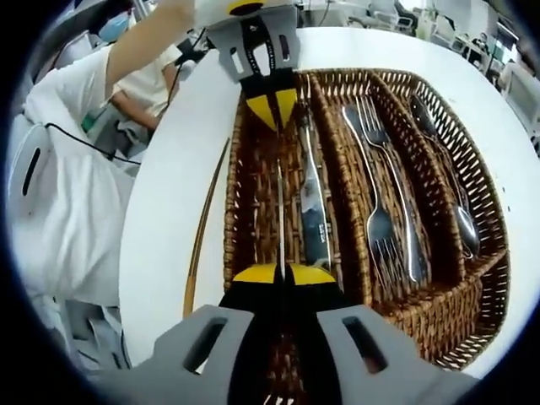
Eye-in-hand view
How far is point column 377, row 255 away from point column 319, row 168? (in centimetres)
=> It's about 9.5 cm.
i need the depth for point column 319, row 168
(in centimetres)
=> Approximately 16.7 cm.
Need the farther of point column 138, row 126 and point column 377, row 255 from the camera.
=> Probably point column 138, row 126.
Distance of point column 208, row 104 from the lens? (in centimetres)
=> Close to 27.7 cm.
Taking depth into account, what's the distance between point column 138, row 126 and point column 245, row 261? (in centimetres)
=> Best guess: 91.2 cm.
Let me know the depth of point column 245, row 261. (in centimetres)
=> That's 12.3 cm.
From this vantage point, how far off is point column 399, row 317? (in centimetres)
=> Maybe 6.6 cm.
